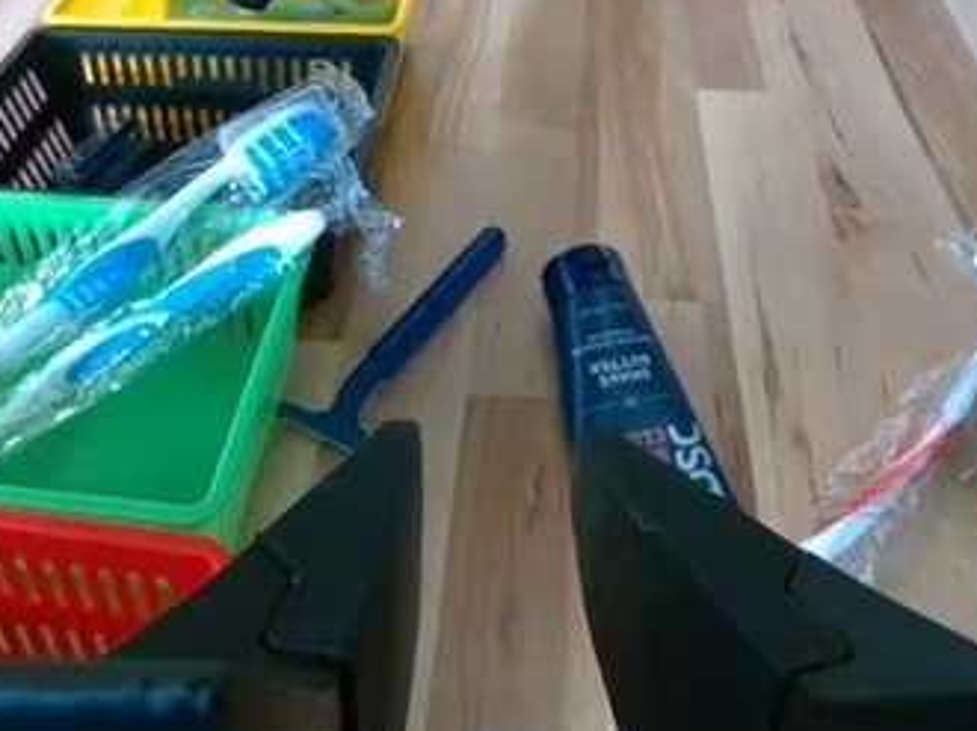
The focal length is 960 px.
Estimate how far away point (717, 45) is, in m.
0.464
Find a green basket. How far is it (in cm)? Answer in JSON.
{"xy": [152, 460], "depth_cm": 29.5}
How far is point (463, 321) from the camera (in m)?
0.335
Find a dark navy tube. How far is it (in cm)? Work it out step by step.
Position in the image: (626, 398)
Opposite edges: (565, 417), (669, 367)
Size in pixels = √((669 − 565)² + (417 − 367)²) = 115 px
True size ≈ 3.5 cm
Distance = focal length × true size / size in pixels = 960 × 3.5 / 115 = 29.2 cm
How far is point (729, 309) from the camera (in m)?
0.334
